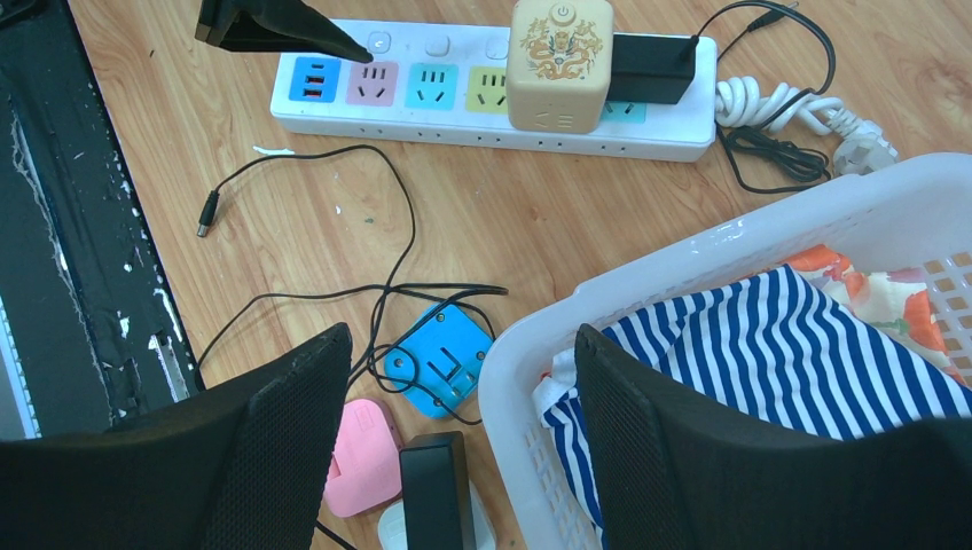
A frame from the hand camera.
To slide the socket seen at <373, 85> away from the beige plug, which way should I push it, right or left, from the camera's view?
Left

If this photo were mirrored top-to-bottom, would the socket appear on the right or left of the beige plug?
Left

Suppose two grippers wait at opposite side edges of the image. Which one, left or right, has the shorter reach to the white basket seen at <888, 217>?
Right

